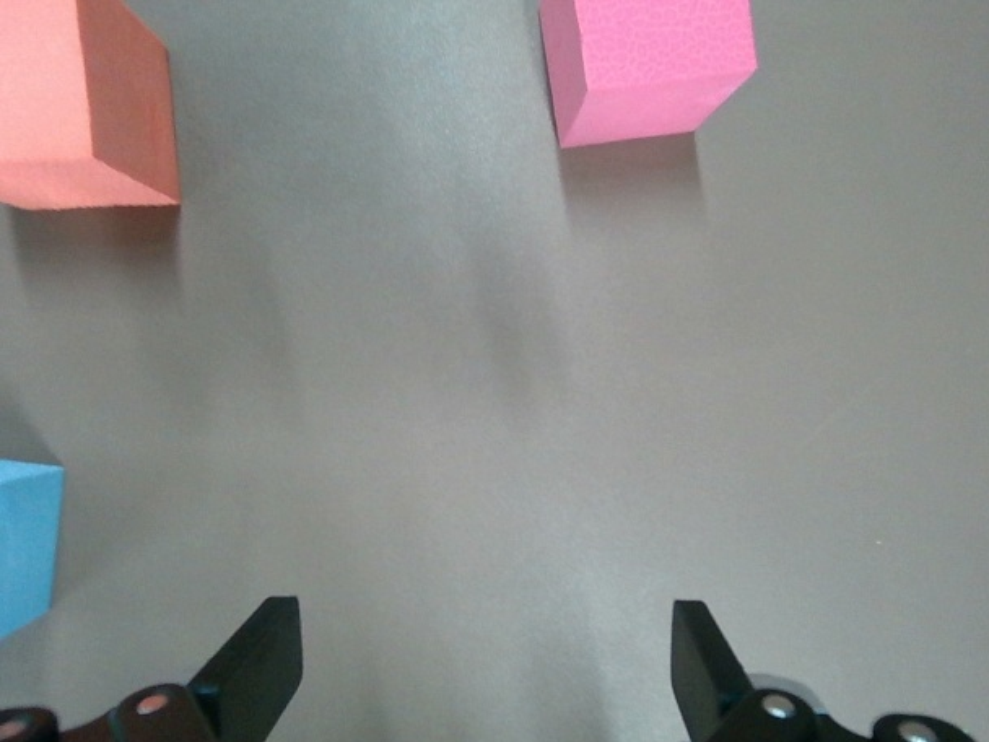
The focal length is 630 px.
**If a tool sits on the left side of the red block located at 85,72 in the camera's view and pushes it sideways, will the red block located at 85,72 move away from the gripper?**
No.

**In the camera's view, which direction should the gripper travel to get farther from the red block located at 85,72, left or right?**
Right.

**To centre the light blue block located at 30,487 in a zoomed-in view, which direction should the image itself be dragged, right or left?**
Right.

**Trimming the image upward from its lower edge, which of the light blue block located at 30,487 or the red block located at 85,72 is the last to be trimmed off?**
The red block.

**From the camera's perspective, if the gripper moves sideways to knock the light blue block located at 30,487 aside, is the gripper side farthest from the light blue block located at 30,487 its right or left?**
Right.

